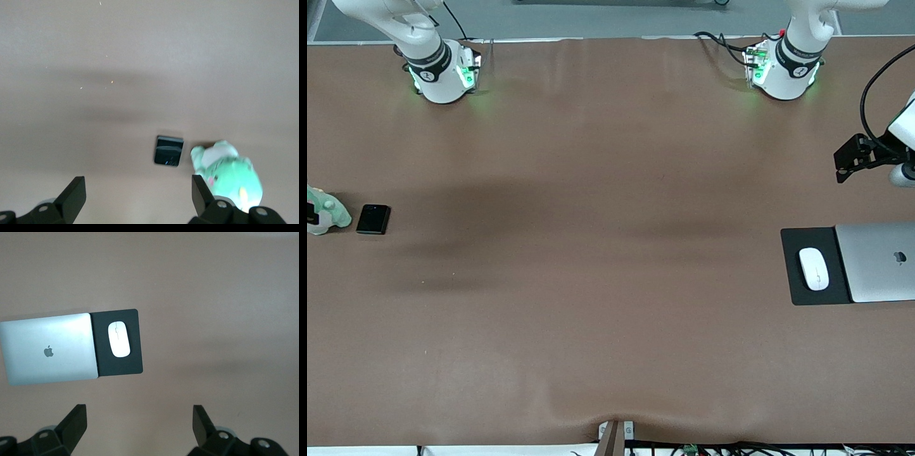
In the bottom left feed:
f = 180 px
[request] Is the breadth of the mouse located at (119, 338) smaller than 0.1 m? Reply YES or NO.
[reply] YES
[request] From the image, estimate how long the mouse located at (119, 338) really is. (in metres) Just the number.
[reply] 0.113
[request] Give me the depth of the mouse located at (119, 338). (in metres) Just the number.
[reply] 0.567
